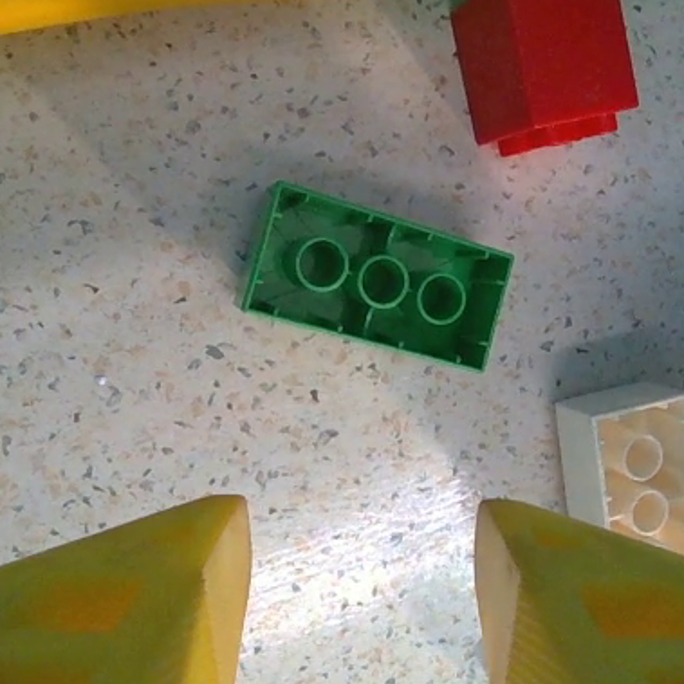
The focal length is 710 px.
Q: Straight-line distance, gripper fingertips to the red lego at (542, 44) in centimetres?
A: 12.8
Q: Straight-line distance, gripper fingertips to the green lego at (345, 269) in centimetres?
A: 8.4
